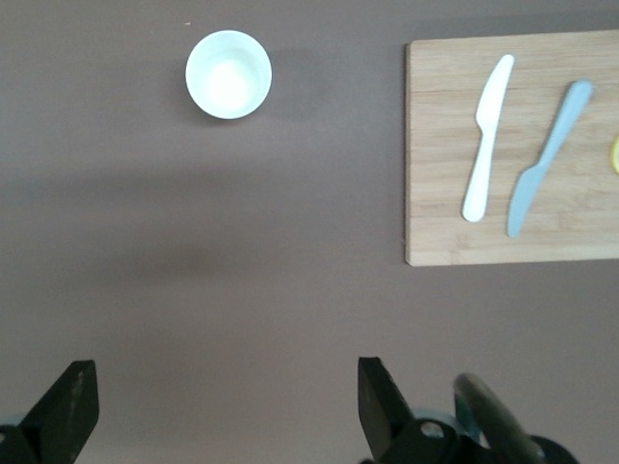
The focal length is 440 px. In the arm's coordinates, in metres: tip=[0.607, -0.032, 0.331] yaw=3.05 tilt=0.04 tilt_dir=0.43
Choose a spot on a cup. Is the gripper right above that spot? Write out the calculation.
Cup: pixel (228, 65)
Spot straight below the gripper: (255, 216)
Offset right in the picture ≈ -0.024 m
Offset up in the picture ≈ 0.159 m
Picture right, in the arm's axes = (cos(yaw), sin(yaw)) = (cos(3.05), sin(3.05)) = (-0.996, 0.091)
Picture up, in the arm's axes = (-sin(yaw), cos(yaw)) = (-0.091, -0.996)
Move = offset right · picture right + offset up · picture up = -0.024 · (-0.996, 0.091) + 0.159 · (-0.091, -0.996) = (0.009, -0.161) m
Target = tip + move = (0.607, -0.032) + (0.009, -0.161) = (0.616, -0.193) m
Length of the move = √(0.009² + (-0.161)²) = 0.161 m
Lined up (within 0.02 m)? 0.161 ≥ 0.02, so no
